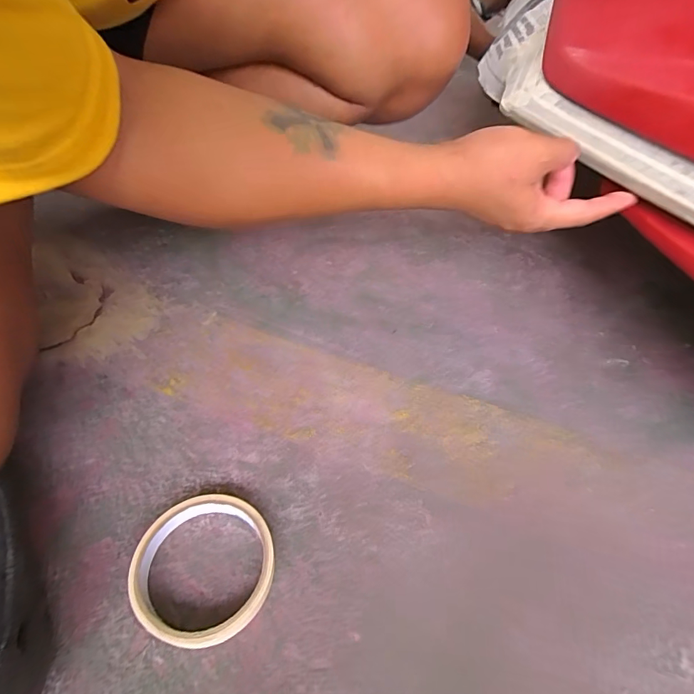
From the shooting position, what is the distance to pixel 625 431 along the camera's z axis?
388 millimetres

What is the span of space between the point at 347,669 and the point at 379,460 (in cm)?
14.4

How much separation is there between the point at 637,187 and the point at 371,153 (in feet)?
0.729

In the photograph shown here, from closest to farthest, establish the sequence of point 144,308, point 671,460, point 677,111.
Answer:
point 677,111 → point 671,460 → point 144,308

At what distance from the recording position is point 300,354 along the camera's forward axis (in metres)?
0.418

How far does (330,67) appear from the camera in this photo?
35.6 cm

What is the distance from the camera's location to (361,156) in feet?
0.928

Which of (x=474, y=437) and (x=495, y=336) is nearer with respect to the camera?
(x=474, y=437)

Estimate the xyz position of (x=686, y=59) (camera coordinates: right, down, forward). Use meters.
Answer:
(0.277, -0.234, 0.327)

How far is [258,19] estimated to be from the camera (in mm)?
324

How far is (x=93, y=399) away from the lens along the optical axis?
0.364 m

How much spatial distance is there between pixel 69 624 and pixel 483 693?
264 millimetres

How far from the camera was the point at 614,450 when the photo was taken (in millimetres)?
371

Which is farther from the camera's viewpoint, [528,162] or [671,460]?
[671,460]

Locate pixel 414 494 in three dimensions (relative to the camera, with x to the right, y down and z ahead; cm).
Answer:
(5.6, 12.1, 32.8)

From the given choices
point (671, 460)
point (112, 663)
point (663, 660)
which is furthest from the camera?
point (671, 460)

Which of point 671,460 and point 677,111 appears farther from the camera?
point 671,460

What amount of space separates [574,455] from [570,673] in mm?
167

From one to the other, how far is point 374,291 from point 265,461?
252 mm

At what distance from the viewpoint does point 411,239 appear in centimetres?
57.2

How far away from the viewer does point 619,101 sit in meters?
0.364

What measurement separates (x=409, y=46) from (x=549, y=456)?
385mm

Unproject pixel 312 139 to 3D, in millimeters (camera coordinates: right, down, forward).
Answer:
(-23, -139, 268)
